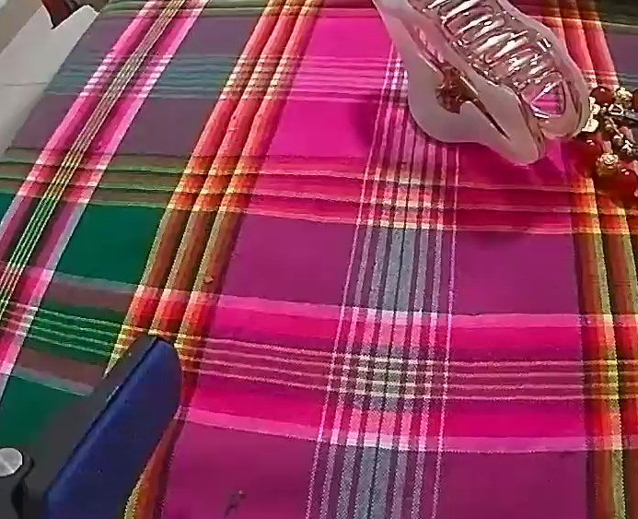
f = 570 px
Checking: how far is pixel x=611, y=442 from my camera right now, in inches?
Approx. 5.3 inches
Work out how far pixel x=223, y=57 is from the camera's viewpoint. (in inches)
Approx. 9.9 inches
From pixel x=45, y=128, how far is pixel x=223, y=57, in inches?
Approx. 3.6 inches
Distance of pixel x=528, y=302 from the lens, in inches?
Approx. 6.4 inches
